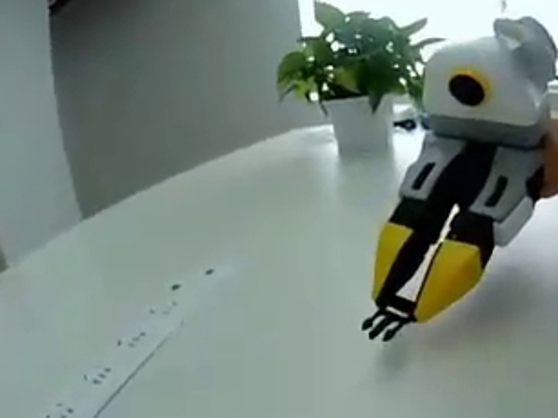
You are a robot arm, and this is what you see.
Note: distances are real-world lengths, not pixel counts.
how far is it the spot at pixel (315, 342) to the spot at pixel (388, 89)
Just about 25.8 inches.

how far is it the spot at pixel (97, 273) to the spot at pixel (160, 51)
Just about 99.5 inches.

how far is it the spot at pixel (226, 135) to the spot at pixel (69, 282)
Just about 87.5 inches.

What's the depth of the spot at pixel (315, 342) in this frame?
That's 8.6 inches.

